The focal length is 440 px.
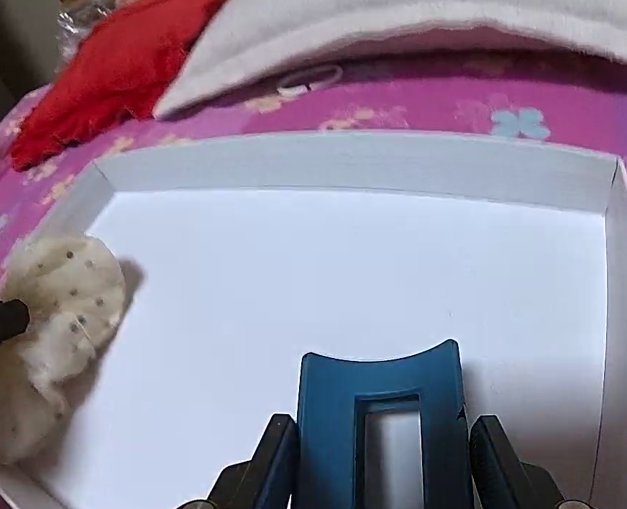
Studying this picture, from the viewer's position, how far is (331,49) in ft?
0.960

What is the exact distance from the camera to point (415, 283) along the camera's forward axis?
0.179m

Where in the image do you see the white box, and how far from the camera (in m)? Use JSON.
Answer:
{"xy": [359, 159], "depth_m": 0.217}

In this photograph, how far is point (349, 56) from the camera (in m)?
0.315

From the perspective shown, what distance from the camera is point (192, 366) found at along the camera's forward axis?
187 mm

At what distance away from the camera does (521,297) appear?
6.28 inches

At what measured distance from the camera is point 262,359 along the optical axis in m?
0.177

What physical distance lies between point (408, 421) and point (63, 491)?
16.4cm

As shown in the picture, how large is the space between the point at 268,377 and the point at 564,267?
5.09 inches

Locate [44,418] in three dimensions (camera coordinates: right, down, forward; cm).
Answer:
(-13.2, 7.1, 17.4)

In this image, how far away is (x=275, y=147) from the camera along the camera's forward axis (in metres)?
0.234

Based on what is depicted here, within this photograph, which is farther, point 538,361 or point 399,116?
point 399,116

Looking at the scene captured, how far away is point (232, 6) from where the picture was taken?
0.340m

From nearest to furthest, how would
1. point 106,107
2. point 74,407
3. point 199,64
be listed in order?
point 74,407 → point 199,64 → point 106,107

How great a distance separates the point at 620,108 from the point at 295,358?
0.244m

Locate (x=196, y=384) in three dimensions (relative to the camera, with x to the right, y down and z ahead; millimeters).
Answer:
(-51, 54, 180)

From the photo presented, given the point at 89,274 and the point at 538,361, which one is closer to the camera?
the point at 538,361

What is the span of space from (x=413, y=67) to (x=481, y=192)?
0.531 feet
